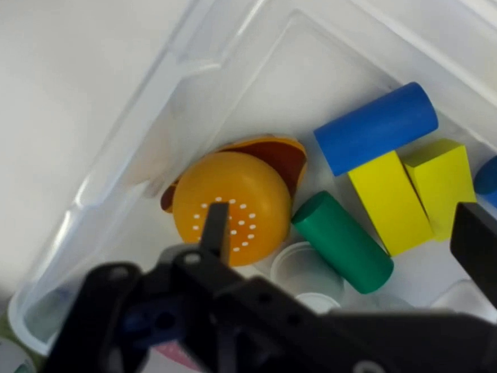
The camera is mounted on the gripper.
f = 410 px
Tell me the width of the green cylindrical block seen at 343,243 in the real world. In centimetres, please. -> 2.8 centimetres.
The open lunchbox seen at 151,99 — depth in centimetres? -> 13.9 centimetres.
Range to the white-dotted orange toy bun seen at 236,191 in centimetres? -> 22.7 centimetres.
How long do you think the green cylindrical block seen at 343,243 is in centimetres? -> 6.5 centimetres.
